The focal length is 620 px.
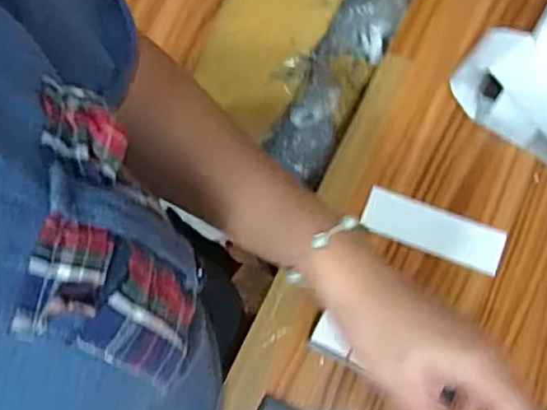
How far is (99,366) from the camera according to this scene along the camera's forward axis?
8.10 inches

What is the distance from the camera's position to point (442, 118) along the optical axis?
0.564m

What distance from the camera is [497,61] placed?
0.483 meters

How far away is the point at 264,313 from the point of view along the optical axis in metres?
0.502

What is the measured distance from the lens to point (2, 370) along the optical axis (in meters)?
0.185

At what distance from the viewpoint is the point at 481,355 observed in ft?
0.945

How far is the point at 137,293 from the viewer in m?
0.211

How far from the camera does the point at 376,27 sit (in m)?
0.683

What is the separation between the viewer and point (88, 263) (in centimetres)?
19.3

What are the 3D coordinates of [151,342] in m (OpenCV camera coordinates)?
(-0.044, 0.051, 0.223)
